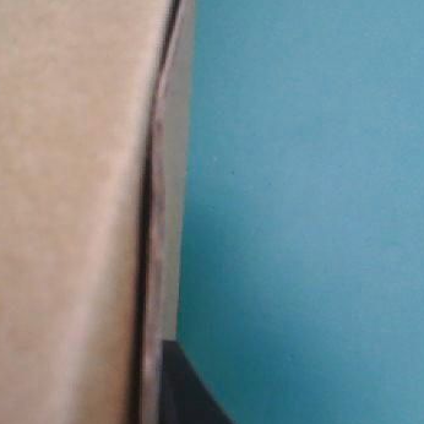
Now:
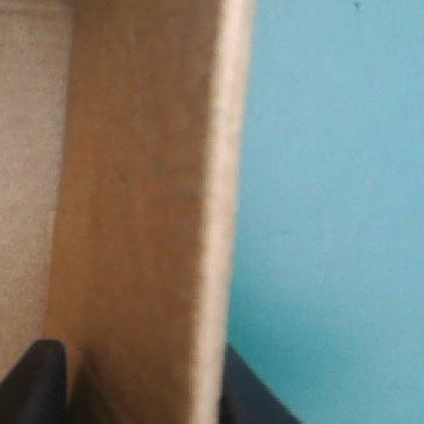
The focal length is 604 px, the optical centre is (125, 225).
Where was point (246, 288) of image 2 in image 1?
[366, 272]
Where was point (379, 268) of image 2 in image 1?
out of view
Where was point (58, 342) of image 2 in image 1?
moved
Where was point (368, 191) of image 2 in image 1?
out of view
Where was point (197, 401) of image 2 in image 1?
moved
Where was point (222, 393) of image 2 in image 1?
on the gripper
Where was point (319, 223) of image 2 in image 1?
out of view
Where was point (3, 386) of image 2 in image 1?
on the gripper
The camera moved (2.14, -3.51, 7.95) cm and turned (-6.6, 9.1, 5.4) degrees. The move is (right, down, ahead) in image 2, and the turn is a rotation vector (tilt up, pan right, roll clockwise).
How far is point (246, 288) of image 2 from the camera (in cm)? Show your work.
Match in image 1: (366, 272)
Lens distortion: small
Corrected for the turn = (366, 272) rotated by (6.6, -9.1, -5.4) degrees = (261, 184)
Disparity in y = 184 - 288 = -104 px
Pixels from centre = 184 - 225 = -41 px
Depth = (focal length × move down - pixels from centre × move ahead) / disparity = (604 × (-3.51) - (-41) × 7.95) / (-104) = (-2120.04 - (-325.95)) / (-104) = -1794.09 / (-104) = 17.3 cm
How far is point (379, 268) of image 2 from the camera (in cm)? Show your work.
Match in image 1: out of view, so can't triangulate
Depth by eye ≈ 16.9 cm
